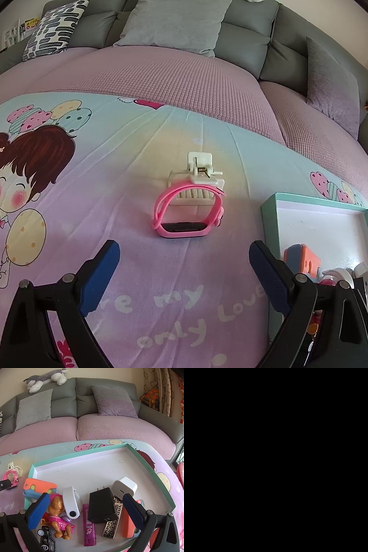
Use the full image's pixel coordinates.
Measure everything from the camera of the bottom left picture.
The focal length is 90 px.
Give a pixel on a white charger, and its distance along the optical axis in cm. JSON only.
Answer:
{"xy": [125, 486], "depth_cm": 13.2}

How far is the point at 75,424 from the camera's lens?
608mm

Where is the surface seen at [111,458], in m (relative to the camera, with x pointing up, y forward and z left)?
(0.005, 0.246, -0.055)

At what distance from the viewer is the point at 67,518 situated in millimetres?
106

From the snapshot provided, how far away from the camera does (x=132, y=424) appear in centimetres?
52.6

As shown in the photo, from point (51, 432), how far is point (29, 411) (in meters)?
0.47

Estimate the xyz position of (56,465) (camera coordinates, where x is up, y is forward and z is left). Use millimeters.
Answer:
(-12, 219, 95)

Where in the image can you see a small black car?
(46,539)

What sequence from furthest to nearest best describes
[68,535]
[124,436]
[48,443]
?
[124,436]
[48,443]
[68,535]

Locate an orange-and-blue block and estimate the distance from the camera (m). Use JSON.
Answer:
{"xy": [38, 488], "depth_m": 0.137}

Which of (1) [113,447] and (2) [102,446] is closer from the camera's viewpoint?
(1) [113,447]

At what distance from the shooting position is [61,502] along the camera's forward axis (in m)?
0.11

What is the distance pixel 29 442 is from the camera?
36.5 centimetres

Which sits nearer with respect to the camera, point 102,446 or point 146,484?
point 146,484

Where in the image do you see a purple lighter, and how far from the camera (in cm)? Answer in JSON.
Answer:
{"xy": [89, 525], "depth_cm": 11.2}

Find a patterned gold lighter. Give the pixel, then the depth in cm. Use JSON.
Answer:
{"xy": [112, 520], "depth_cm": 11.4}

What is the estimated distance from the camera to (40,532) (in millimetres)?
78

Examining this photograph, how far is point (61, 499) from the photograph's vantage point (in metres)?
0.12

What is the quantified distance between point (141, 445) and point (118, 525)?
30.3 centimetres

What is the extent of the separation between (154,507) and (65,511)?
0.596ft

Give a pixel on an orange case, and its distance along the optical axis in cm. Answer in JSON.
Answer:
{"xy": [127, 522], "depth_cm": 10.6}

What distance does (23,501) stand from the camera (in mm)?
142

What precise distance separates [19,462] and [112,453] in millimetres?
325
